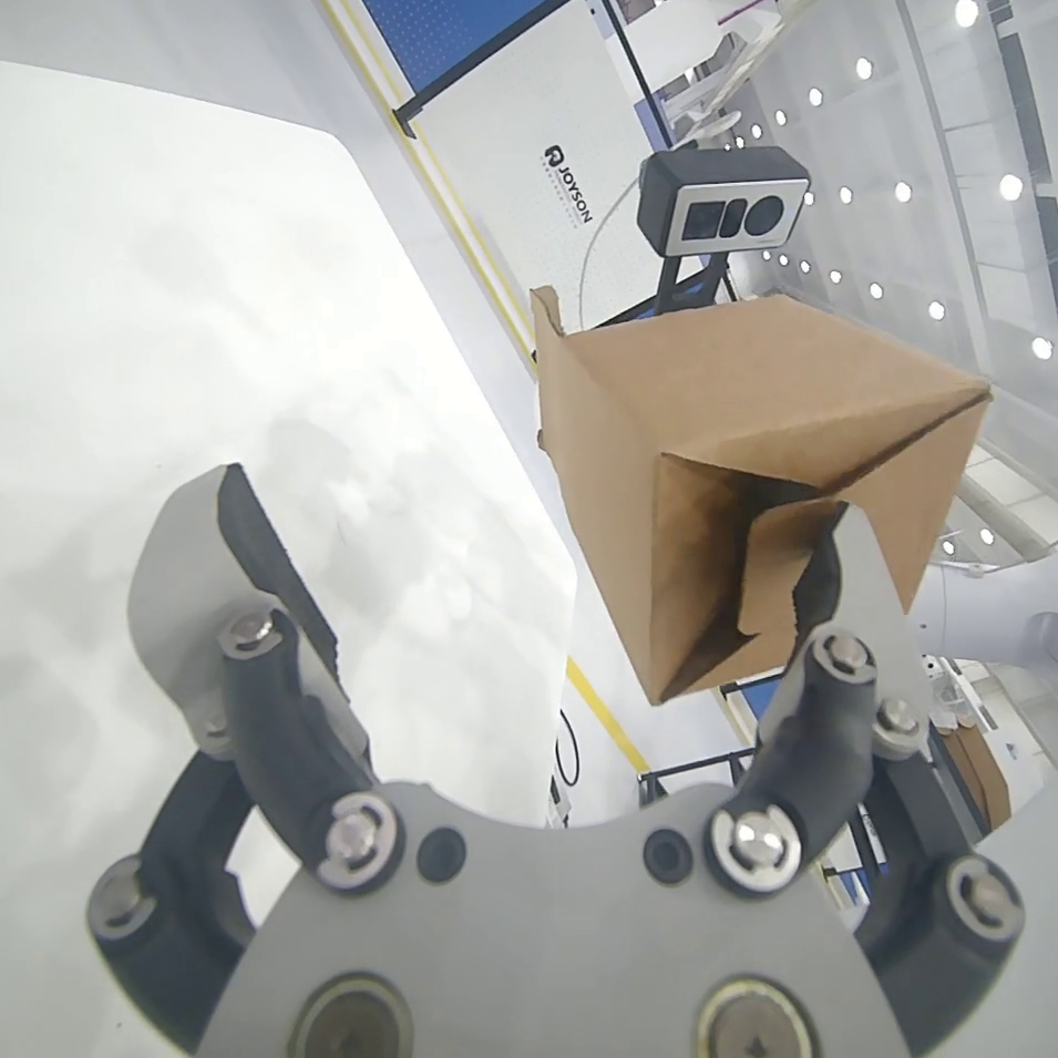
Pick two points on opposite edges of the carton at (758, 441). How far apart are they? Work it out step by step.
Real size: about 11.4 cm
Edges: (750, 674), (764, 299)
Size in pixels = sqrt((764 - 750)^2 + (674 - 299)^2) = 375 px
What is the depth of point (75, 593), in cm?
19.2
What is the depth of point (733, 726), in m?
3.742
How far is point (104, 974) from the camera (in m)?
0.151
